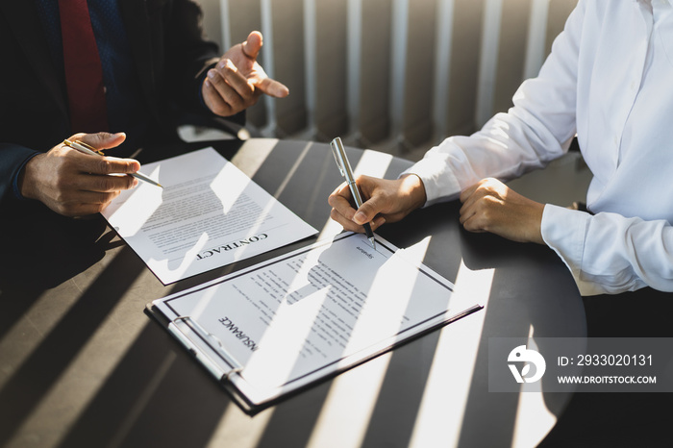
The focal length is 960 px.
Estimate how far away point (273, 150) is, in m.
1.275
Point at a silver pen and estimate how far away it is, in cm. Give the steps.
Location: (350, 181)
Opposite edges: (335, 138), (375, 248)
Size in pixels = sqrt((375 - 335)**2 + (248 - 138)**2) = 117 px
True size ~ 13.1 cm
Depth = focal length * true size / size in pixels = 960 * 13.1 / 117 = 107.5 cm
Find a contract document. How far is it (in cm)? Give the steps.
Location: (307, 313)
Opposite edges: (180, 339), (451, 285)
Size in pixels = sqrt((451 - 180)**2 + (339 - 285)**2) = 276 px
True size ~ 27.1 cm
Depth = focal length * true size / size in pixels = 960 * 27.1 / 276 = 94.3 cm
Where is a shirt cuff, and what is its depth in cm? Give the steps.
Location: (569, 241)
Opposite edges: (553, 205), (590, 294)
Size in pixels = sqrt((590 - 553)**2 + (294 - 205)**2) = 96 px
True size ~ 10.7 cm
Depth = focal length * true size / size in pixels = 960 * 10.7 / 96 = 107.0 cm
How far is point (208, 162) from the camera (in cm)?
123.6
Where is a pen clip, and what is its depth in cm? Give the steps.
Location: (337, 154)
Opposite edges: (335, 137), (342, 176)
Size in pixels = sqrt((342 - 335)**2 + (176 - 137)**2) = 40 px
True size ~ 4.4 cm
Depth = focal length * true size / size in pixels = 960 * 4.4 / 40 = 105.6 cm
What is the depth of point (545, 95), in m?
1.280
